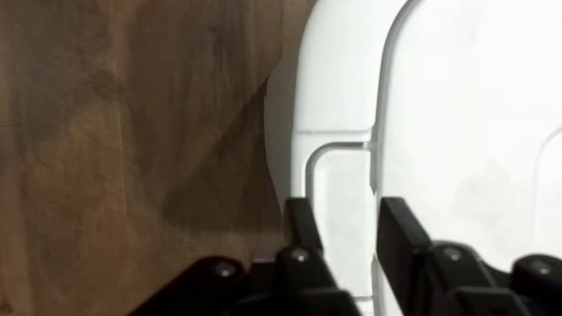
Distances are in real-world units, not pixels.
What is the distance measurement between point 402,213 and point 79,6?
2.515 feet

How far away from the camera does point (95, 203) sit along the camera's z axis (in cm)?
84.0

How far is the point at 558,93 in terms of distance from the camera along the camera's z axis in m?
0.280

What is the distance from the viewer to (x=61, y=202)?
834 mm

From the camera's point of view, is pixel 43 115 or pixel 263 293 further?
pixel 43 115

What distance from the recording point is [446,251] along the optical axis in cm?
13.2

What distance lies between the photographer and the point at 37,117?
812mm

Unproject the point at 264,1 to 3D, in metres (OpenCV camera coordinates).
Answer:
(-0.027, -0.243, 0.830)

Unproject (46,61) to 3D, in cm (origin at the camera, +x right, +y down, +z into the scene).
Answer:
(-36.2, -14.8, 80.3)

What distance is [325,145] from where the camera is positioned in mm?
282

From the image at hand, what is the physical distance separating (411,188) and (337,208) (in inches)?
1.56

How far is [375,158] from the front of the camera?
28.0 cm

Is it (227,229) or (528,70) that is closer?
(528,70)

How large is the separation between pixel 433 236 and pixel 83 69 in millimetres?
678

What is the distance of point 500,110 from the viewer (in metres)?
0.278

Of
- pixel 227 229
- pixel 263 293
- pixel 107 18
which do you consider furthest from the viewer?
pixel 227 229

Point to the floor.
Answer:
(44, 140)

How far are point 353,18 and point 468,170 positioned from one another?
0.325 feet
